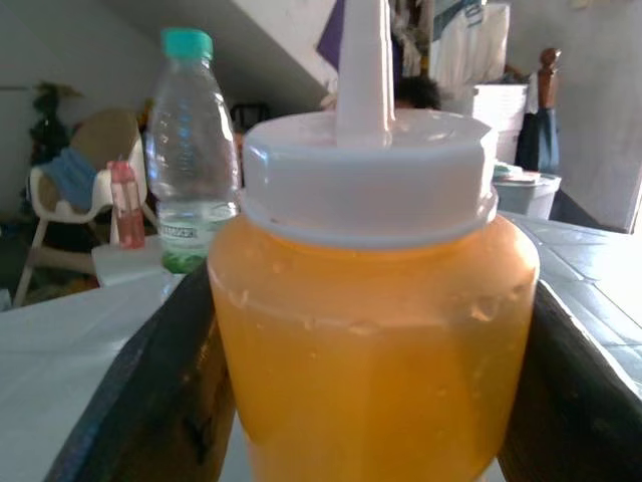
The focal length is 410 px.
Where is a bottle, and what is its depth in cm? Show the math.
Location: (193, 163)
Edge pixels: (147, 155), (233, 142)
Span in the image = √((233 - 147)² + (155 - 142)²) = 87 px
Real span ≈ 5.9 cm
Depth = focal length · real span / span in the image = 410 · 5.9 / 87 = 27.8 cm
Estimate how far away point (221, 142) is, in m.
0.266
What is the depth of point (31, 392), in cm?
25.0
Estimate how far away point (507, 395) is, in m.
0.062
